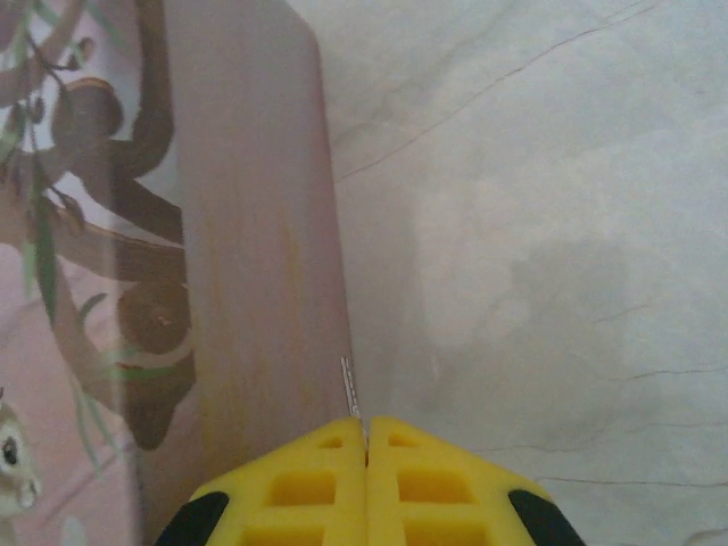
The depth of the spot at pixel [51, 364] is 2.7 in.
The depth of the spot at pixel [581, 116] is 4.6 in.
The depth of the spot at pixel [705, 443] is 4.1 in.
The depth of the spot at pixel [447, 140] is 5.2 in.
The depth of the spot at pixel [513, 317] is 4.8 in.
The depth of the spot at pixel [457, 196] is 5.1 in.
